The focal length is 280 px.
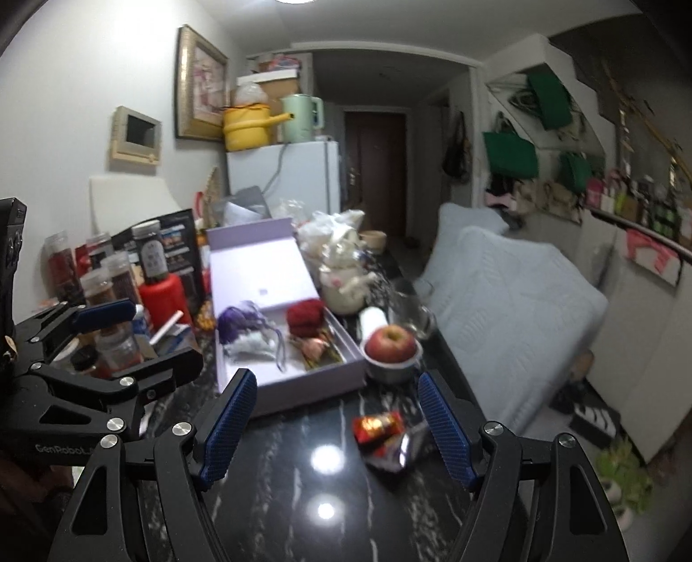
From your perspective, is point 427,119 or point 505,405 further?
point 427,119

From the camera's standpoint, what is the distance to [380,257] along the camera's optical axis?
3.299 ft

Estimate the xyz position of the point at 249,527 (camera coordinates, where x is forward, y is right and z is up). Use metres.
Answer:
(0.196, -0.103, -0.266)

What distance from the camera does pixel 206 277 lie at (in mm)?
656

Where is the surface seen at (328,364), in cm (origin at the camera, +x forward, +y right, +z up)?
(46.3, -3.0, -14.4)

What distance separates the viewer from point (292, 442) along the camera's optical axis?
31.8 cm

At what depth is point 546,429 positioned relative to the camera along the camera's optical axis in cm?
94.8

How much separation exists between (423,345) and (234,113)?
46.15 inches

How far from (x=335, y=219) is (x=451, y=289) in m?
0.353

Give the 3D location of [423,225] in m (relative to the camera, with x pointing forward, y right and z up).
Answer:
(3.631, 1.059, 0.760)

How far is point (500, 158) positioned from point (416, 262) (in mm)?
1801

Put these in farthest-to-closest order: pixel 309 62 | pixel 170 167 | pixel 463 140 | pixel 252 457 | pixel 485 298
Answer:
pixel 463 140, pixel 309 62, pixel 170 167, pixel 485 298, pixel 252 457

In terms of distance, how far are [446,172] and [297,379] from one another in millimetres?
2328

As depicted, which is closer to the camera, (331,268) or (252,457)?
(252,457)

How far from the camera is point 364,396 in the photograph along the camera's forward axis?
1.306 feet

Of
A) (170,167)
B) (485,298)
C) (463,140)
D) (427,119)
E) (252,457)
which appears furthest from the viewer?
(427,119)

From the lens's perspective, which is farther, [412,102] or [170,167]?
[412,102]

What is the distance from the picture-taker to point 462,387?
40.4 cm

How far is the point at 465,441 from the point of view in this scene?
6.9cm

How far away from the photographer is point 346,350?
18.42 inches

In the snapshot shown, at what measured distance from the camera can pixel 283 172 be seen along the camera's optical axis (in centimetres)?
115.0

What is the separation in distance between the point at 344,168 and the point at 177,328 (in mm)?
3793

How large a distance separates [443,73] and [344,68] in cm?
88.1
